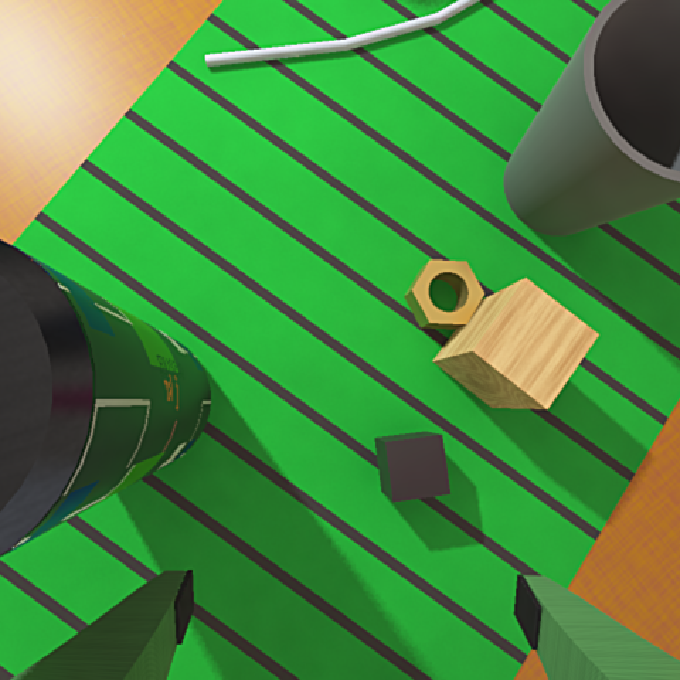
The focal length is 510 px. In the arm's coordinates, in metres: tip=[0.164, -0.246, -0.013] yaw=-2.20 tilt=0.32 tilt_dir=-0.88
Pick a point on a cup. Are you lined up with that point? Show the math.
Cup: pixel (659, 102)
Spot straight below the gripper: (335, 543)
Offset right in the picture ≈ 0.117 m
Offset up in the picture ≈ 0.168 m
Picture right, in the arm's axes = (cos(yaw), sin(yaw)) = (cos(-2.20), sin(-2.20)) = (-0.589, -0.808)
Picture up, in the arm's axes = (-sin(yaw), cos(yaw)) = (0.808, -0.589)
Move = offset right · picture right + offset up · picture up = 0.117 · (-0.589, -0.808) + 0.168 · (0.808, -0.589) = (0.067, -0.193) m
Goal = tip + move = (0.164, -0.246) + (0.067, -0.193) = (0.231, -0.439) m
Length of the move = √(0.067² + (-0.193)²) = 0.204 m
Lined up (within 0.02 m)? 0.204 ≥ 0.02, so no
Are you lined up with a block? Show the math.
Block: pixel (412, 466)
Spot straight below the gripper: (335, 543)
Offset right in the picture ≈ 0.026 m
Offset up in the picture ≈ 0.032 m
Picture right, in the arm's axes = (cos(yaw), sin(yaw)) = (cos(-2.20), sin(-2.20)) = (-0.589, -0.808)
Picture up, in the arm's axes = (-sin(yaw), cos(yaw)) = (0.808, -0.589)
Move = offset right · picture right + offset up · picture up = 0.026 · (-0.589, -0.808) + 0.032 · (0.808, -0.589) = (0.011, -0.040) m
Goal = tip + move = (0.164, -0.246) + (0.011, -0.040) = (0.175, -0.286) m
Length of the move = √(0.011² + (-0.040)²) = 0.041 m
Lined up (within 0.02 m)? 0.041 ≥ 0.02, so no
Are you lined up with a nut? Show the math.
Nut: pixel (462, 289)
Spot straight below the gripper: (335, 543)
Offset right in the picture ≈ 0.050 m
Offset up in the picture ≈ 0.102 m
Picture right, in the arm's axes = (cos(yaw), sin(yaw)) = (cos(-2.20), sin(-2.20)) = (-0.589, -0.808)
Picture up, in the arm's axes = (-sin(yaw), cos(yaw)) = (0.808, -0.589)
Move = offset right · picture right + offset up · picture up = 0.050 · (-0.589, -0.808) + 0.102 · (0.808, -0.589) = (0.053, -0.100) m
Goal = tip + move = (0.164, -0.246) + (0.053, -0.100) = (0.217, -0.346) m
Length of the move = √(0.053² + (-0.100)²) = 0.113 m
Lined up (within 0.02 m)? 0.113 ≥ 0.02, so no
